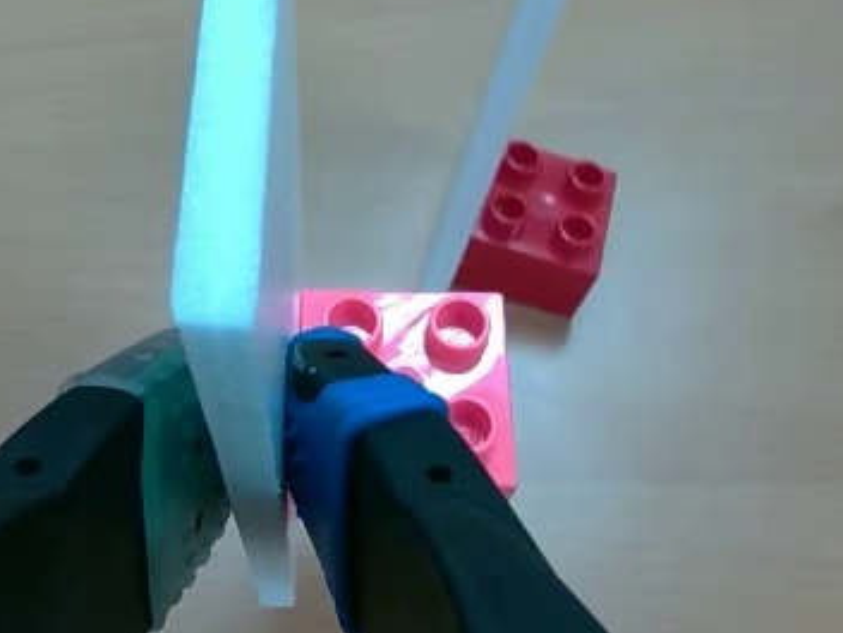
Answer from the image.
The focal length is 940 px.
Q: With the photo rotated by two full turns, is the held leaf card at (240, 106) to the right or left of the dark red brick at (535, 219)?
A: Left.
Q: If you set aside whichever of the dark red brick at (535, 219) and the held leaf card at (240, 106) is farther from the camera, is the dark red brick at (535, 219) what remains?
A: No.
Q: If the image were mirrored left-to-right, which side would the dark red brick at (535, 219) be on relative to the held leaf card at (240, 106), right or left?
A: Left.
